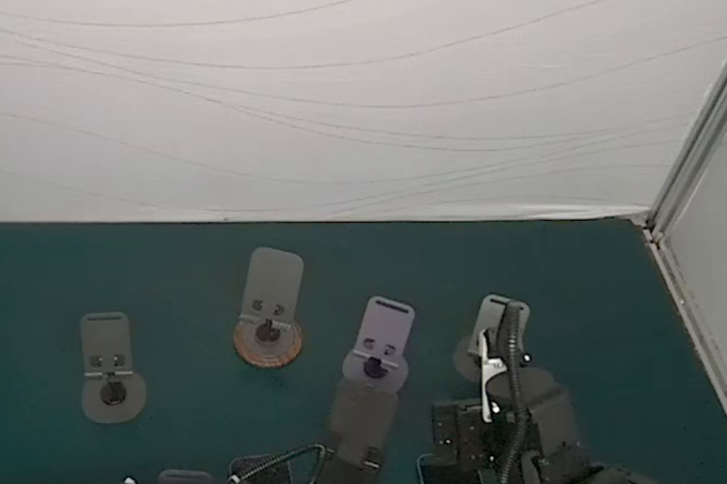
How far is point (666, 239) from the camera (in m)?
1.291
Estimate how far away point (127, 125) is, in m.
1.147
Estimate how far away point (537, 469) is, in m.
0.676
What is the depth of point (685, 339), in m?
1.126
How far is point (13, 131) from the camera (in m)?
1.148
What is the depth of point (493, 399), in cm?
69.1
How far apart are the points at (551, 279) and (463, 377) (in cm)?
23.6
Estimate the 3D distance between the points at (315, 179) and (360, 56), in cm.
21.6
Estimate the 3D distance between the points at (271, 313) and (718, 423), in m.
0.588
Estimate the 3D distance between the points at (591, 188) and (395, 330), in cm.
46.4
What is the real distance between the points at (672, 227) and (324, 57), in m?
0.629
